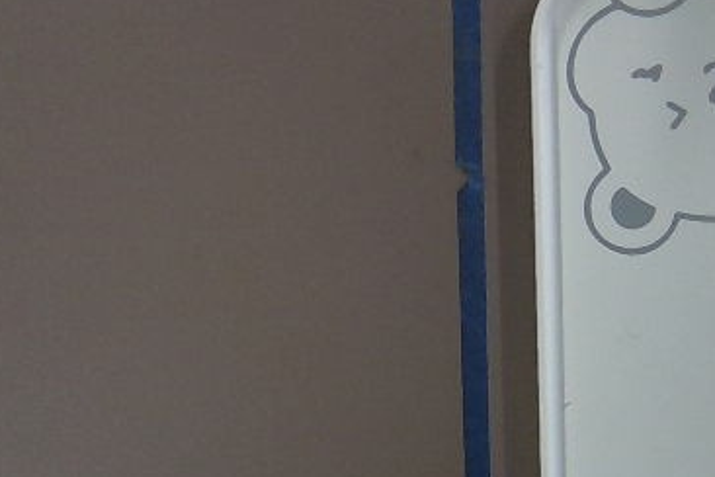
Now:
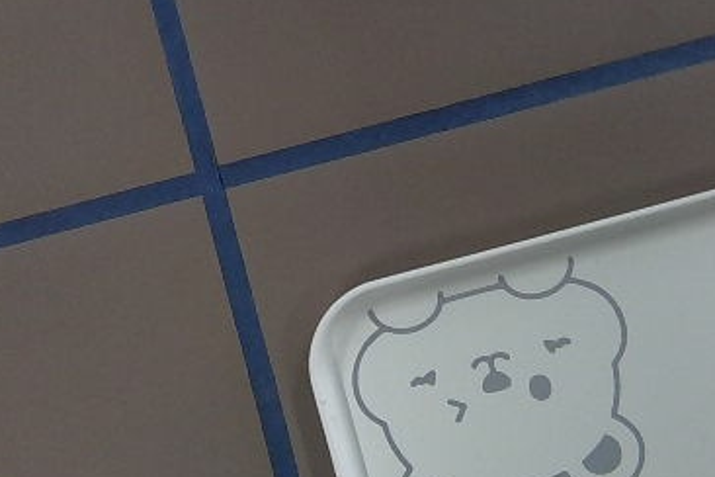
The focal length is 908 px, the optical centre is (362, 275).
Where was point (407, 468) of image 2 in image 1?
[604, 167]
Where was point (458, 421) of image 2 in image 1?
[672, 128]
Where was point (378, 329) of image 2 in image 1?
[611, 4]
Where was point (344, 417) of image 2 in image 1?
[551, 96]
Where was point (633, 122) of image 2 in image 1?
out of view
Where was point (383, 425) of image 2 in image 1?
[590, 114]
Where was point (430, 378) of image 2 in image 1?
[655, 73]
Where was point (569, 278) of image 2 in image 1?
out of view
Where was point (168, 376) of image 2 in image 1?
[363, 8]
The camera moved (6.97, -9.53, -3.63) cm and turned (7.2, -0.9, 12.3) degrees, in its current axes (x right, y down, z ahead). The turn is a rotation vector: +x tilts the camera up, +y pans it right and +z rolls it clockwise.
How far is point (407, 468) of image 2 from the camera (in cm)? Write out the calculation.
Same point in image 1: (604, 167)
Lens distortion: small
With the camera's turn undone = (604, 167) rotated by (-7.2, 0.9, -12.3) degrees = (600, 230)
Parallax in y = 230 − 468 = -238 px
Pixels from centre = 230 − 275 = -45 px
Depth = (focal length × move down − pixels from centre × move ahead) ÷ parallax = (908 × (-9.53) − (-45) × (-3.63)) ÷ (-238) = (-8653.24 − 163.35) ÷ (-238) = -8816.59 ÷ (-238) = 37.0 cm
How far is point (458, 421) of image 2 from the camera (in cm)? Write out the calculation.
Same point in image 1: (672, 128)
Lens distortion: small
With the camera's turn undone = (672, 128) rotated by (-7.2, 0.9, -12.3) degrees = (657, 179)
Parallax in y = 179 − 421 = -242 px
Pixels from centre = 179 − 275 = -96 px
Depth = (focal length × move down − pixels from centre × move ahead) ÷ parallax = (908 × (-9.53) − (-96) × (-3.63)) ÷ (-242) = (-8653.24 − 348.48) ÷ (-242) = -9001.72 ÷ (-242) = 37.2 cm
